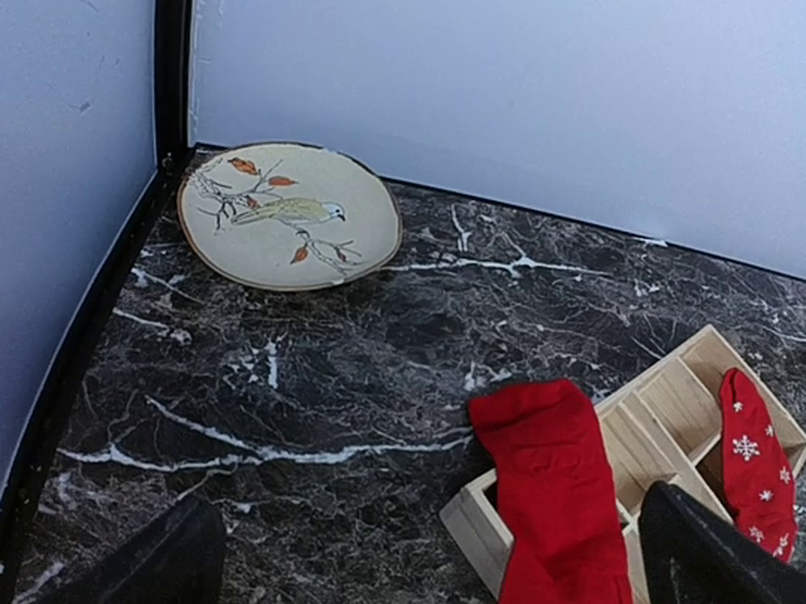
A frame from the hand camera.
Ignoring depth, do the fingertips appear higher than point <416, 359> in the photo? no
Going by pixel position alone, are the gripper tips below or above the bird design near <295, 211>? below
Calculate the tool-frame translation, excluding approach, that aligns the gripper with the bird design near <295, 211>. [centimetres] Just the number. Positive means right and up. (-11.6, -6.4)
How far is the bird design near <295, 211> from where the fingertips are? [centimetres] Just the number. 39.5
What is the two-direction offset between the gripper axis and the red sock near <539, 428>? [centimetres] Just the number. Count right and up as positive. (+7.3, -14.1)
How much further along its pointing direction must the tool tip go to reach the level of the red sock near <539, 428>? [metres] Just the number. 0.176
